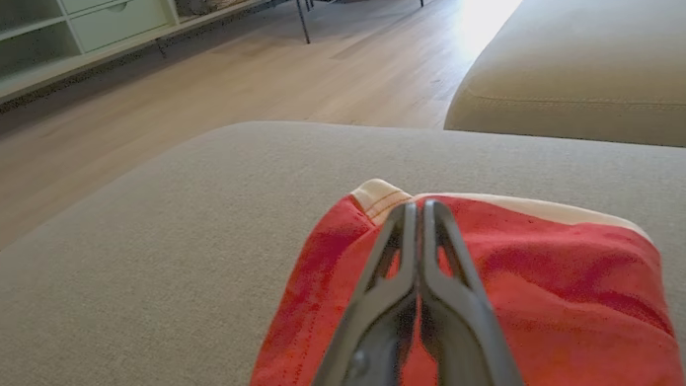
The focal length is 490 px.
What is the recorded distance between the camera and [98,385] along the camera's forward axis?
289 millimetres

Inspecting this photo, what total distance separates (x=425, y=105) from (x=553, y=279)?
4.429 feet

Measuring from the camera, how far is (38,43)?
2.149 m

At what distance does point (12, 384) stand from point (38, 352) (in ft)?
0.072

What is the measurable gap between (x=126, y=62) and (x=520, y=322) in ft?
8.992

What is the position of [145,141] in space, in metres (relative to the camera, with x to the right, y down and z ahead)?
(-0.625, -0.166, 1.654)

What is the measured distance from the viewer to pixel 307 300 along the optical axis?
219 mm

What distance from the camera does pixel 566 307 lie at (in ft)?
0.592

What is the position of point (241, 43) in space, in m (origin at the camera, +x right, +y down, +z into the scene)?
(-0.503, -0.749, 2.509)

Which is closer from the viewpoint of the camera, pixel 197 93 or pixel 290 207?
pixel 290 207

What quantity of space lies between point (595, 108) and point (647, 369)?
0.467 m

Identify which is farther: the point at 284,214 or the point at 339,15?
the point at 339,15

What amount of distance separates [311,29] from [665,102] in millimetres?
2206

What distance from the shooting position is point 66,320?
13.53 inches

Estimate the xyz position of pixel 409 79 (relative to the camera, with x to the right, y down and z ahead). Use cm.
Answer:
(23.6, -40.5, 170.9)

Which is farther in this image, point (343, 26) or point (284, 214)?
point (343, 26)

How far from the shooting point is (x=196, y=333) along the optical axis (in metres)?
0.300

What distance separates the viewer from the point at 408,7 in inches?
102.99

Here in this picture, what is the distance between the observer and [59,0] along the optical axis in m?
1.968

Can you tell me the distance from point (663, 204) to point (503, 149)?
14.5cm

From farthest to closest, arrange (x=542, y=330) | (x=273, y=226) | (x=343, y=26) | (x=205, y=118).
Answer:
(x=343, y=26) > (x=205, y=118) > (x=273, y=226) > (x=542, y=330)

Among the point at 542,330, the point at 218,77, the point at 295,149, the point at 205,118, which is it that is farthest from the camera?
the point at 218,77

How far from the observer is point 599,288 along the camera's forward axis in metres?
0.186
